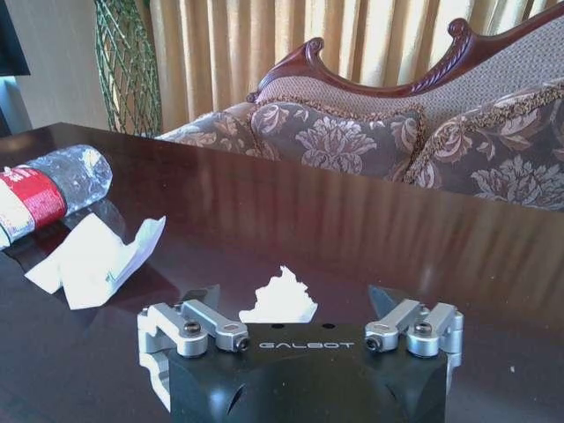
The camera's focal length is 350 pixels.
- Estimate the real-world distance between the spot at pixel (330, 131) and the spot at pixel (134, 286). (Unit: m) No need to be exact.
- About 1.2 m.
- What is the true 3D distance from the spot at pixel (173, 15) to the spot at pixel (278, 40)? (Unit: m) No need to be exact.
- About 0.8 m.
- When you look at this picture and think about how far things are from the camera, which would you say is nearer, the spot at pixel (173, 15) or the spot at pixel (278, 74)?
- The spot at pixel (278, 74).
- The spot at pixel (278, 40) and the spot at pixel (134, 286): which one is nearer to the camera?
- The spot at pixel (134, 286).
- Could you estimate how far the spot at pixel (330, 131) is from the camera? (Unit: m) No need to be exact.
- About 1.4 m.
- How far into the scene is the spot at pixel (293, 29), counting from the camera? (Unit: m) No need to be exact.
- About 2.0 m.
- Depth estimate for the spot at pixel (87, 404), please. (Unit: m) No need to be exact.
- About 0.2 m.
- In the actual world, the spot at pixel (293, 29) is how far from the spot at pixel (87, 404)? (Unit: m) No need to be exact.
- About 2.2 m.
